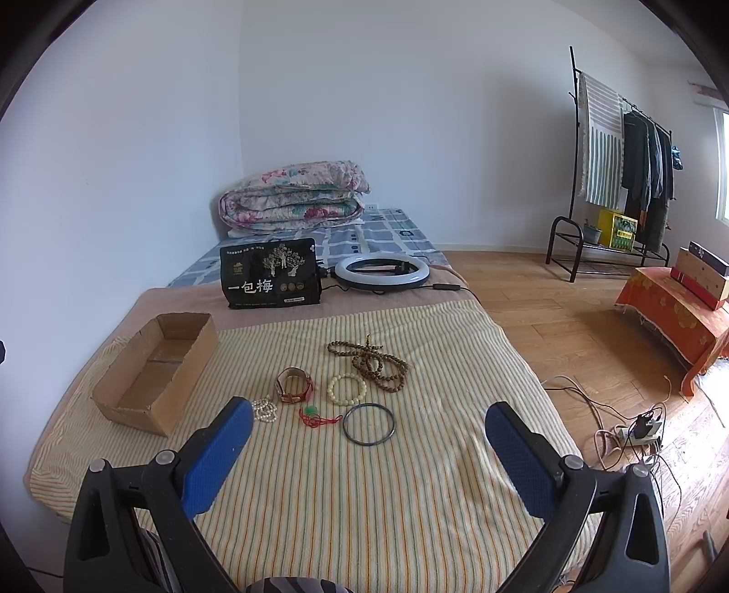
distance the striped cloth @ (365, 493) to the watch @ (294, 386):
205 millimetres
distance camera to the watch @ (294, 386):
417 millimetres
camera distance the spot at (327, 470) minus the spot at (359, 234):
-888 millimetres
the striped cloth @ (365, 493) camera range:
269 millimetres
